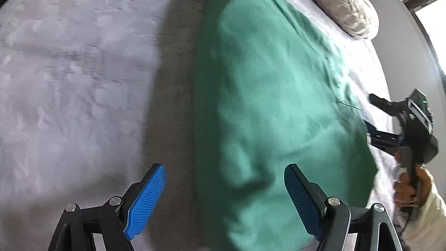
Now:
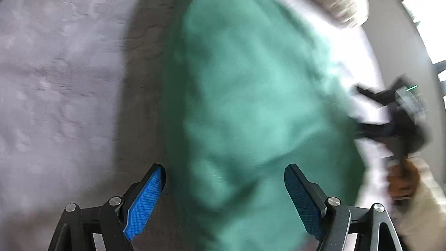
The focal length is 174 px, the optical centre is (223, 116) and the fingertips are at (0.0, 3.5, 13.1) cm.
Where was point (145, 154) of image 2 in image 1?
[172, 140]
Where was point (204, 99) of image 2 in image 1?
[236, 93]
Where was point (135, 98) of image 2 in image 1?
[167, 88]
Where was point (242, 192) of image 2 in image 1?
[265, 177]
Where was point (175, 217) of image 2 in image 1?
[195, 203]
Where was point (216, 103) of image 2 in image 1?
[246, 97]
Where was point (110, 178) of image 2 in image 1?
[136, 160]
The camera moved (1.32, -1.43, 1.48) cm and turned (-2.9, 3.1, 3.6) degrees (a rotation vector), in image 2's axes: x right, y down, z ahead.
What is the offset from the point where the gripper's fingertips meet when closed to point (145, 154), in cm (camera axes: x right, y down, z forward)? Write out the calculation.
Match in image 1: (172, 140)
Lens distortion: too large to triangulate
Depth ≈ 13.0 cm
Right of the camera ≈ -6.4 cm
Down from the camera ≈ 3.1 cm
From the fingertips = (right, down, depth) − fingertips = (-6.4, 3.1, 13.0) − (0.0, 3.5, 13.1) = (-6.4, -0.4, -0.1) cm
Between the fingers? no
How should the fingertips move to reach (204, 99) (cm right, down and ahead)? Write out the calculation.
Match in image 1: (236, 93)
Lens distortion: small
Corrected for the turn = (236, 93) rotated by (2.9, -3.1, -3.6) degrees = (225, 84)
Parallax in x = 225 − 204 = 21 px
Pixels from centre = 225 − 223 = 2 px
Depth = (focal length × move right − pixels from centre × move ahead) / parallax = (174 × 1.32 − 2 × 1.48) / 21 = (229.68 − 2.96) / 21 = 226.72 / 21 = 10.8 cm
Right of the camera = (x − centre x) × depth / focal length = (204 − 223) × 10.8 / 174 = -1.2 cm
Down from the camera = (y − centre y) × depth / focal length = (99 − 116) × 10.8 / 174 = -1.1 cm
From the fingertips = (right, down, depth) − fingertips = (-1.2, -1.1, 10.8) − (0.0, 3.5, 13.1) = (-1.2, -4.6, -2.3) cm
Between the fingers? no
